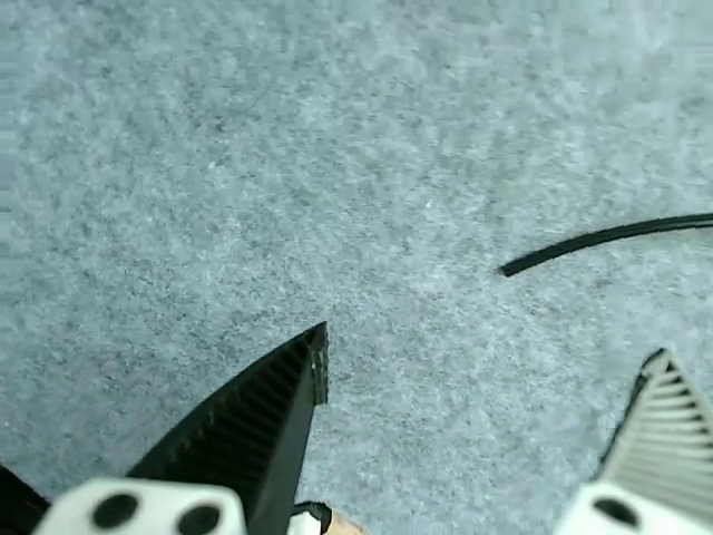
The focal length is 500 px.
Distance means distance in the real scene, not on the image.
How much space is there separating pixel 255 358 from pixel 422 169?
0.298 ft

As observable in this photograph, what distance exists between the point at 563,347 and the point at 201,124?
5.80 inches

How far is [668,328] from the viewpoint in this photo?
0.184 meters

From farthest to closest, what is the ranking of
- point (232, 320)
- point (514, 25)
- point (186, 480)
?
point (232, 320), point (514, 25), point (186, 480)

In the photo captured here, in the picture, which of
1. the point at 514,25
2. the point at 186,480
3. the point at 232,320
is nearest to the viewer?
the point at 186,480

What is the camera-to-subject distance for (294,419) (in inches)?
4.01

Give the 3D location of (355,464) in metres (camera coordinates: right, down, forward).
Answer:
(0.000, 0.080, 0.207)

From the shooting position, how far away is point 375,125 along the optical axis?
155mm

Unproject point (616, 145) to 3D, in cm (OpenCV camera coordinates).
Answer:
(8.1, -3.8, 15.8)

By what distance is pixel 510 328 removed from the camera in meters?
0.183

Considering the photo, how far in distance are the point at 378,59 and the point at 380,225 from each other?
0.166 feet

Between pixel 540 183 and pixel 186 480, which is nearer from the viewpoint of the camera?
pixel 186 480

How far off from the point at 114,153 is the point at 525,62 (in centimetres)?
12.8

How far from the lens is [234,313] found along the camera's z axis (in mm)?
180

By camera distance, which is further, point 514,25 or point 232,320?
point 232,320

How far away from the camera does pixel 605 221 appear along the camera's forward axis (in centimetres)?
16.8

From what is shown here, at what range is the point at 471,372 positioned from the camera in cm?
19.0

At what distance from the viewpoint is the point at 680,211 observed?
167 millimetres

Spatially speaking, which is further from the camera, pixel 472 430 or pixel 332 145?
pixel 472 430

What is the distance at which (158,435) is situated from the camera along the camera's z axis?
199 mm

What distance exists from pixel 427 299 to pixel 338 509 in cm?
10.5

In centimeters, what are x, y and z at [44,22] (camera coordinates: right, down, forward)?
(-8.9, -7.0, 14.4)

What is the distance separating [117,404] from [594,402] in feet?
0.603
